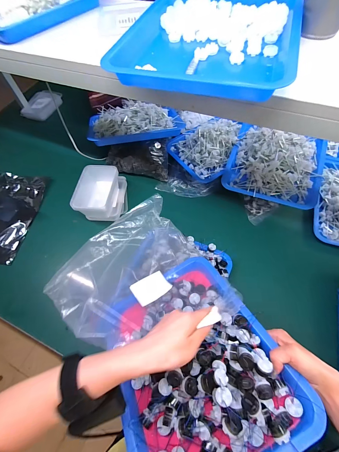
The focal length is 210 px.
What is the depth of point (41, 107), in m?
0.984
